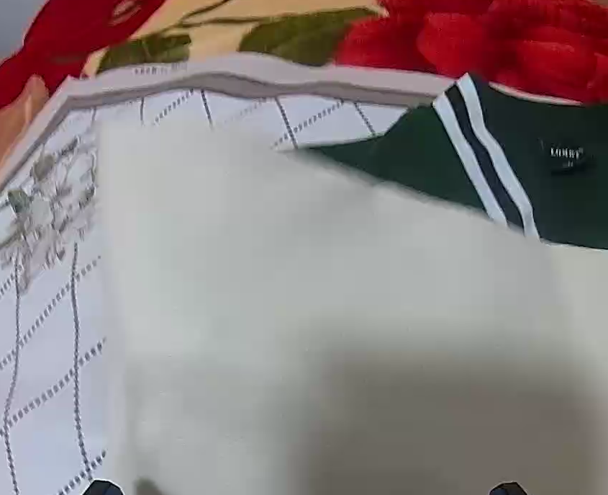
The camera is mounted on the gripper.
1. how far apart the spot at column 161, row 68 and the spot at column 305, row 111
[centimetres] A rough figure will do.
about 19 centimetres
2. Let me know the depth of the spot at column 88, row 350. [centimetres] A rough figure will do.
about 23 centimetres
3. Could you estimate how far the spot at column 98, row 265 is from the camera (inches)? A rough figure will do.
about 10 inches
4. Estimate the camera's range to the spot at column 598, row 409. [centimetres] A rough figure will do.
about 16 centimetres
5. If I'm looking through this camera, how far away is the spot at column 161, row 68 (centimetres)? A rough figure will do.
about 41 centimetres
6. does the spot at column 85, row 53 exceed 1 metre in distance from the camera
no
